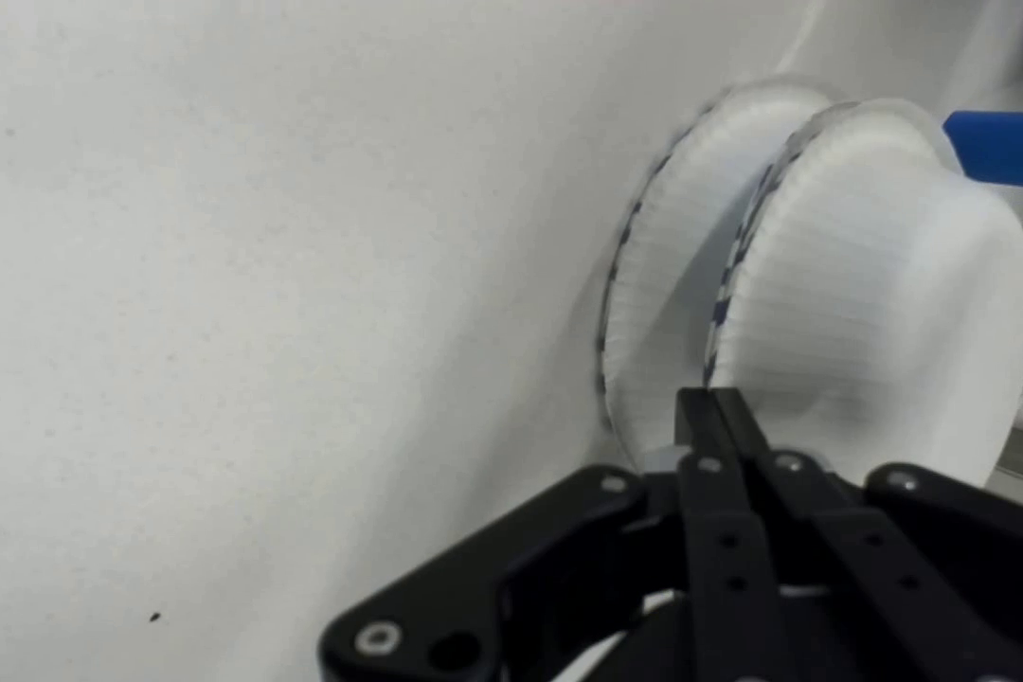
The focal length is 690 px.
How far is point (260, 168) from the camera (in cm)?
13.5
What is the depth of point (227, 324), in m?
0.139
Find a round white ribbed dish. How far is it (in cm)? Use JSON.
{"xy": [690, 205], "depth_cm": 19.4}
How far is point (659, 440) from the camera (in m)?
0.205
